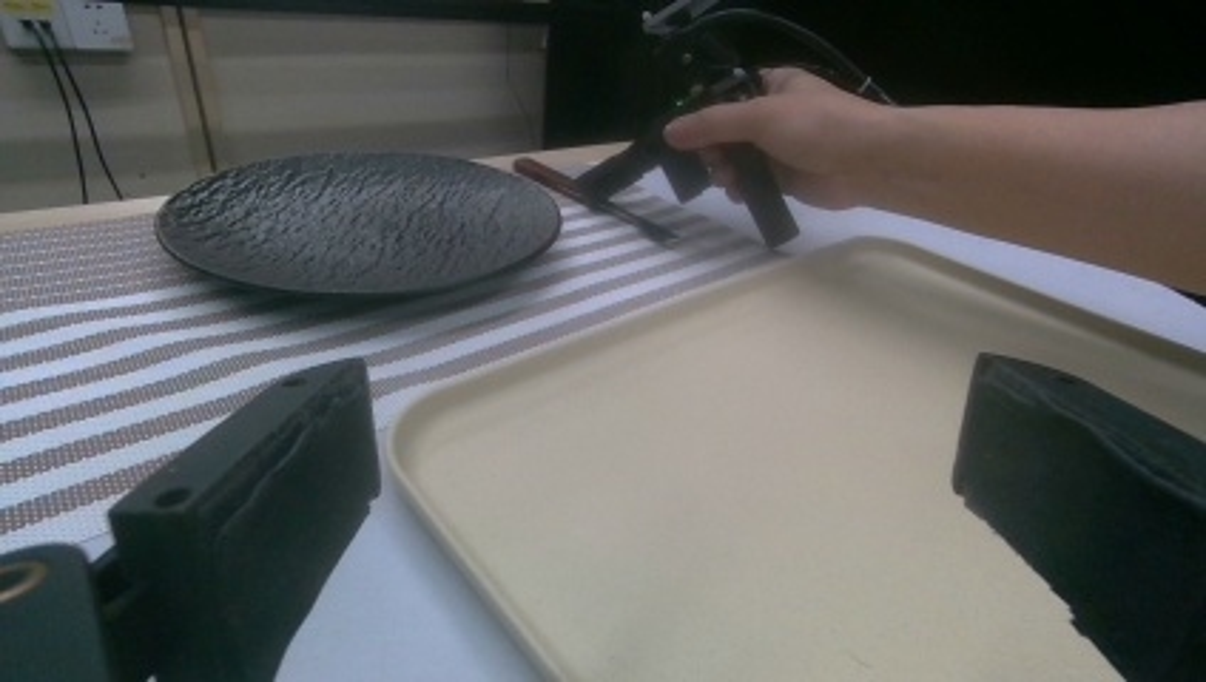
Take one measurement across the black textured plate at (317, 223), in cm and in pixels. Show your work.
Real size: about 20.2 cm
Edges: (157, 224), (558, 224)
Size in the image = 558 - 157 = 401 px
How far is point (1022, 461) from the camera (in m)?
0.079
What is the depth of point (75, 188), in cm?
115.6
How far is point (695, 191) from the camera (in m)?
0.415
